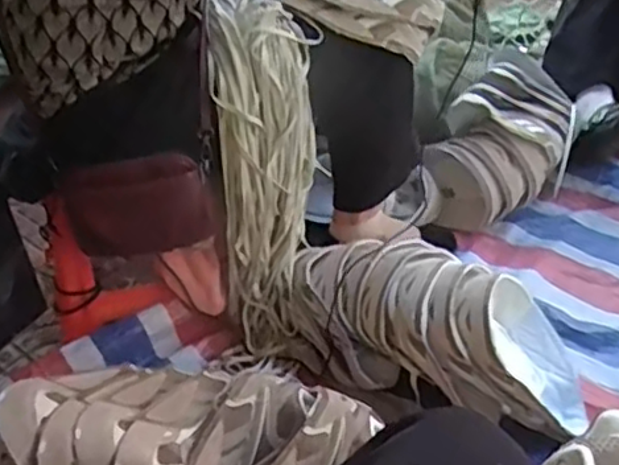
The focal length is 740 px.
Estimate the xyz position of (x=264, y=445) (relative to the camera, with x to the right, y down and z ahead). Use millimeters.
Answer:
(-52, 244, 850)

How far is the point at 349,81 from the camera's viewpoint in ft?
3.631

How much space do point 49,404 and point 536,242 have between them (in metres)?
0.943

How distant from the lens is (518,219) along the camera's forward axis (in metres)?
1.439

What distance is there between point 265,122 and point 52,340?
1.798 feet

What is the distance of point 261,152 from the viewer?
1010 mm

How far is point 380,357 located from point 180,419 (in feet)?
1.116

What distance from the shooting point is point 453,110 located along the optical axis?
139.5cm

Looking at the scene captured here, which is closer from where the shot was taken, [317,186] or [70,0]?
[70,0]

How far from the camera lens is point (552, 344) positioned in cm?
105.5

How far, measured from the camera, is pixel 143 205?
3.176 feet

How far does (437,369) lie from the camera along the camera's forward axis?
967mm

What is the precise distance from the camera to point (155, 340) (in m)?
1.145

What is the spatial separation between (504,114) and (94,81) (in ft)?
2.536

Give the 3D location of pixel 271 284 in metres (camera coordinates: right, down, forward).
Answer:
(-0.058, 0.079, 1.125)

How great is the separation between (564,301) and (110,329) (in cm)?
73.3

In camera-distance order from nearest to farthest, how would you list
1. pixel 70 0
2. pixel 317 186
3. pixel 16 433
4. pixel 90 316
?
pixel 16 433, pixel 70 0, pixel 90 316, pixel 317 186

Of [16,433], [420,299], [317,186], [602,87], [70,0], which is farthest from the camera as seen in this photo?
[602,87]

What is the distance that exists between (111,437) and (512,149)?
2.981 feet

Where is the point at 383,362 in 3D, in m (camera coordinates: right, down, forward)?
(0.107, 0.189, 1.078)

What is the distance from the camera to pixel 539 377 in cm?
103.9

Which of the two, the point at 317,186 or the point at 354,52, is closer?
the point at 354,52

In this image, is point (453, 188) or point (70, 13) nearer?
point (70, 13)
